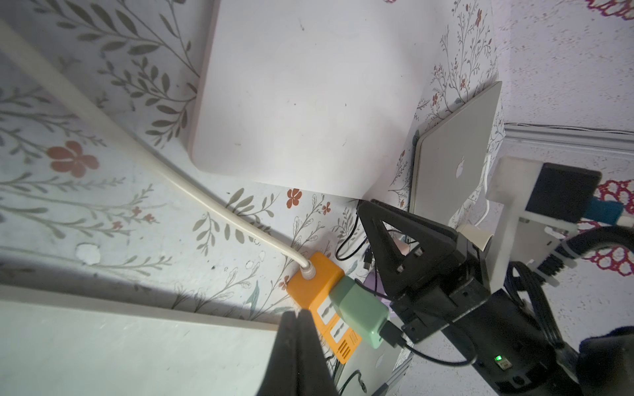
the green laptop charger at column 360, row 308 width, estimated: 0.031 meters
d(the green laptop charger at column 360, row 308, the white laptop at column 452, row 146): 0.278 meters
